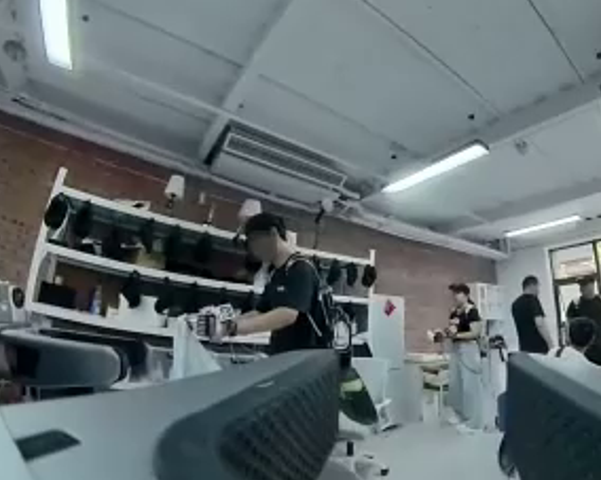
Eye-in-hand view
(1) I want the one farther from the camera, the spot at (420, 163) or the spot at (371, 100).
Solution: the spot at (420, 163)
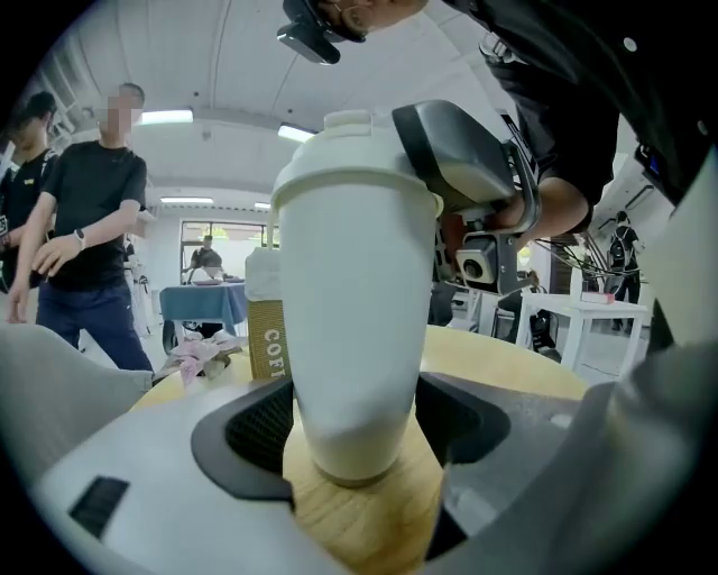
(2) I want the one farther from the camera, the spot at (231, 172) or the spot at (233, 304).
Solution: the spot at (231, 172)
